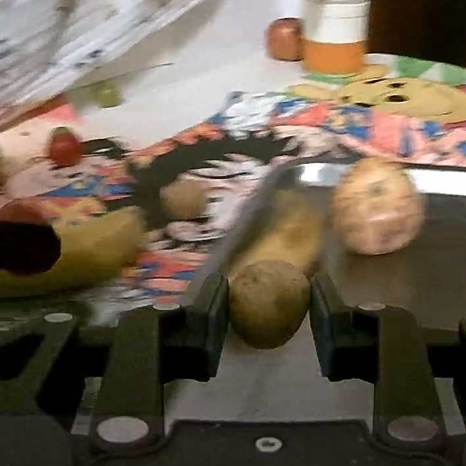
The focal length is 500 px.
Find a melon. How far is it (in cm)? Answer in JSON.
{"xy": [377, 205], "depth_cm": 25.6}
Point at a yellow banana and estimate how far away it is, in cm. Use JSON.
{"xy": [77, 254], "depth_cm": 24.2}
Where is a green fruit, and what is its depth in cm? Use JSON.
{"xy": [104, 93], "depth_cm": 50.7}
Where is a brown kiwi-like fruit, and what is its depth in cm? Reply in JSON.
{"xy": [268, 302], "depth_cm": 12.4}
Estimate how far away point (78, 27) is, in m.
0.452
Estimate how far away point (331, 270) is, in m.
0.269
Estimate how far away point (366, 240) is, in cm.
25.7
